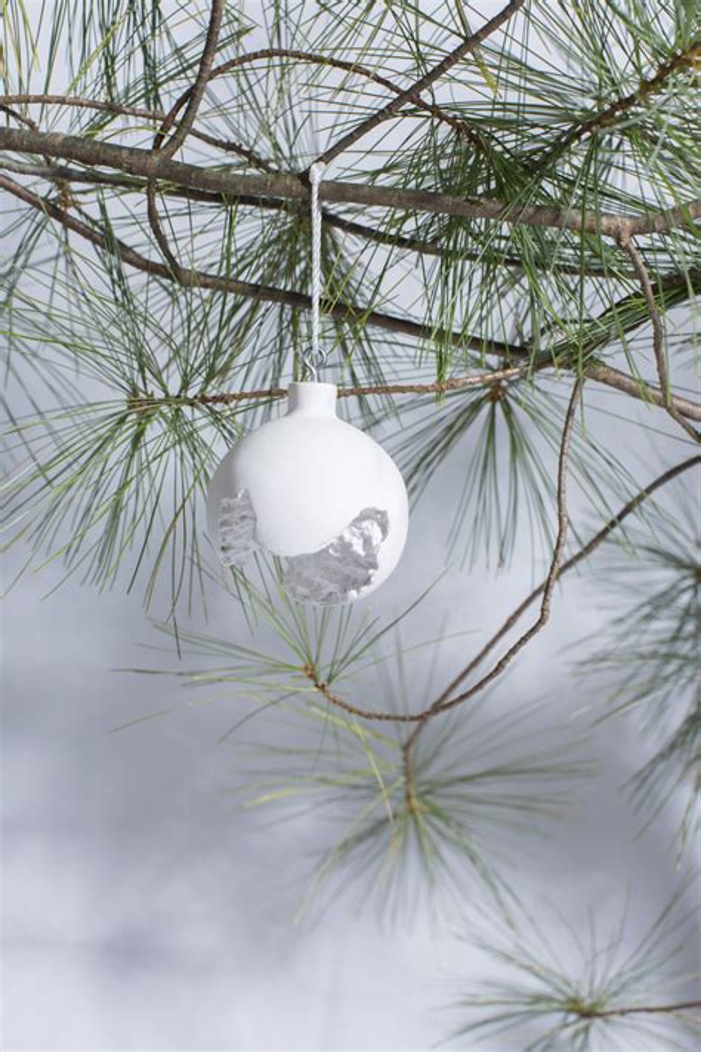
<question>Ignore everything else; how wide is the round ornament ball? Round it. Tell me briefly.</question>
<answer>It's about 7cm across.</answer>
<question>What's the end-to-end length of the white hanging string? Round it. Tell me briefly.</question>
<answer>It's about 8cm long.</answer>
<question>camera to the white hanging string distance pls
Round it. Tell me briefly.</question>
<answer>Maybe 73cm.</answer>
